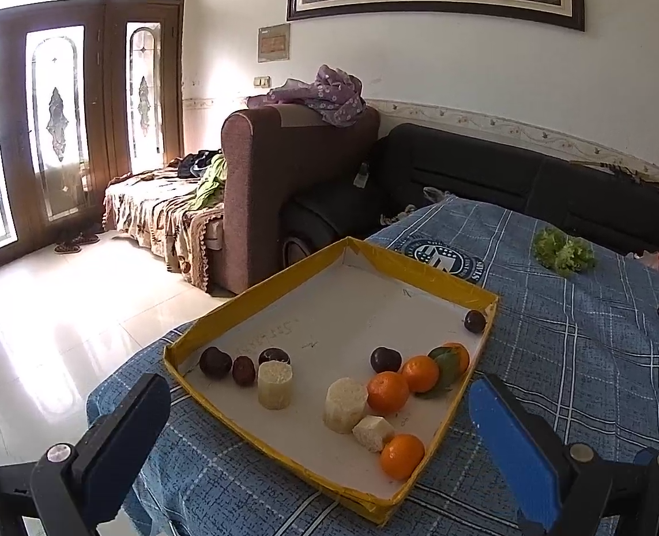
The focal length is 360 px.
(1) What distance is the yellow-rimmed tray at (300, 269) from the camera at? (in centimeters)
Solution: 43.0 centimeters
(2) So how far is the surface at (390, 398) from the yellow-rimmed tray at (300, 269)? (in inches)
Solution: 8.1 inches
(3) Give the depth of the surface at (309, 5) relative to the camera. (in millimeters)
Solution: 1921 millimeters
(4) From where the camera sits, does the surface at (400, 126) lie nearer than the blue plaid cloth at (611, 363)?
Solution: nope
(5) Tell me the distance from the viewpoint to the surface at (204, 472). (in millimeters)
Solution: 214 millimeters
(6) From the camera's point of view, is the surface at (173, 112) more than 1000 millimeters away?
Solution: yep
